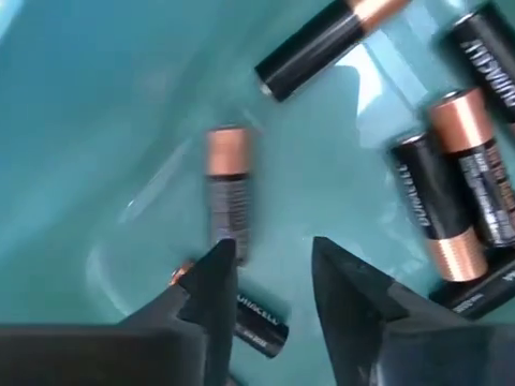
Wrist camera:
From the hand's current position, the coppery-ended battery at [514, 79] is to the right.
